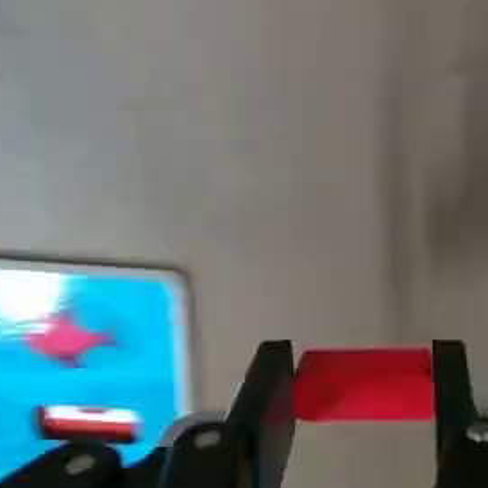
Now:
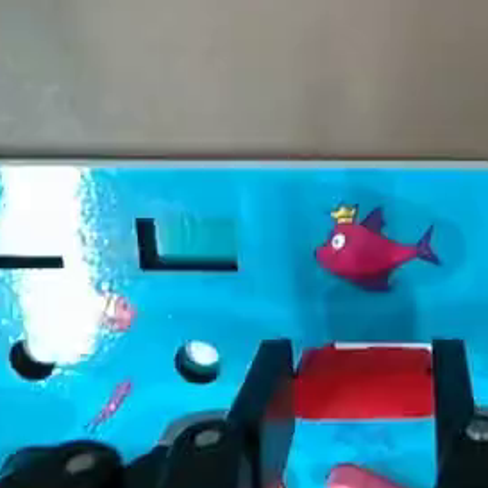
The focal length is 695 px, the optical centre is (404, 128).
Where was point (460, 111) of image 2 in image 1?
[135, 232]
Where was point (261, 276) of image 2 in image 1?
out of view
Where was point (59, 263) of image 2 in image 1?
out of view
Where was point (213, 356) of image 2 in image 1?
out of view
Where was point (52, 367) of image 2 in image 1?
out of view
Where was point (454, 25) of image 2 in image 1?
[126, 165]
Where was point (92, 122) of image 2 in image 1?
out of view
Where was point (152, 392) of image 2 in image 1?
out of view
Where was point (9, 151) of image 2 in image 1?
out of view
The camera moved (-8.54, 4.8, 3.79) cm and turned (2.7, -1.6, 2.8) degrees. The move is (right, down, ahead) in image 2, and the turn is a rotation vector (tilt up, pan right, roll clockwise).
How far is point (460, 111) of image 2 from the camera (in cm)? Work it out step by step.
In image 1: (135, 232)
Lens distortion: small
With the camera's turn undone = (135, 232) rotated by (-2.7, 1.6, -2.8) degrees = (161, 277)
Disparity in x = 161 - 460 = -299 px
Pixels from centre = 161 - 404 = -243 px
Depth = (focal length × move right - pixels from centre × move ahead) / disparity = (695 × (-8.54) - (-243) × 3.79) / (-299) = (-5935.3 - (-920.97)) / (-299) = -5014.33 / (-299) = 16.8 cm
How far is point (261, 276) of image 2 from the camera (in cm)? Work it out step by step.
In image 1: out of view, so can't triangulate
Depth ≈ 17.6 cm
